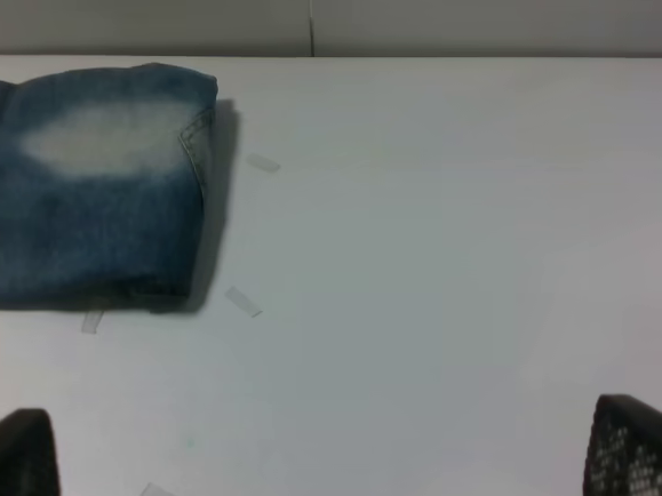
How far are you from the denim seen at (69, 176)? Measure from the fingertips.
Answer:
Approximately 44 cm.
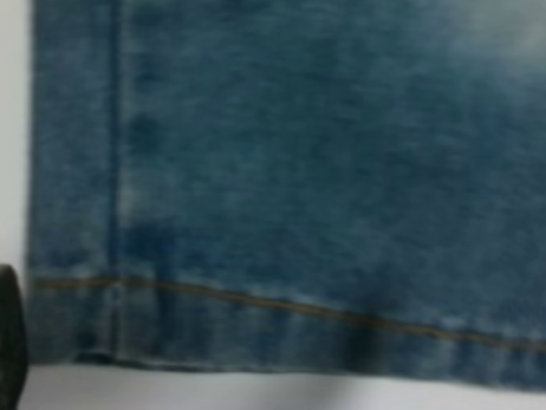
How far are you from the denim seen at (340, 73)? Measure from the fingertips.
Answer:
Approximately 5 cm.
